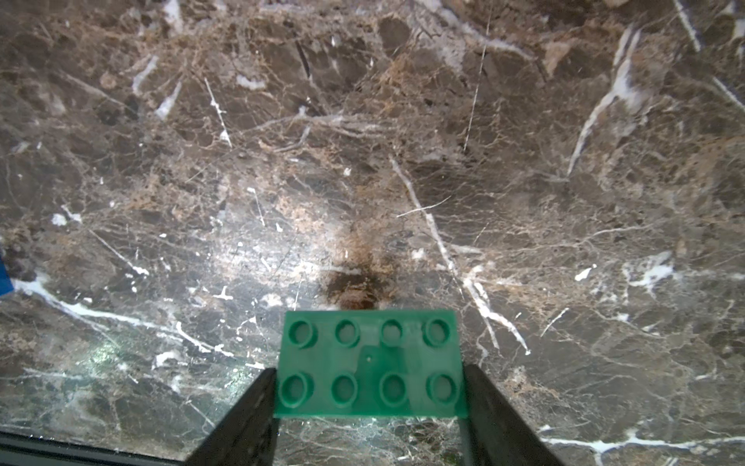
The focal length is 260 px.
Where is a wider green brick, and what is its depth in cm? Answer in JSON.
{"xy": [363, 363], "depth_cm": 8.3}
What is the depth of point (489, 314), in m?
0.19
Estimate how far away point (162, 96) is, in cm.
14.7
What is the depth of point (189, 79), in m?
0.14
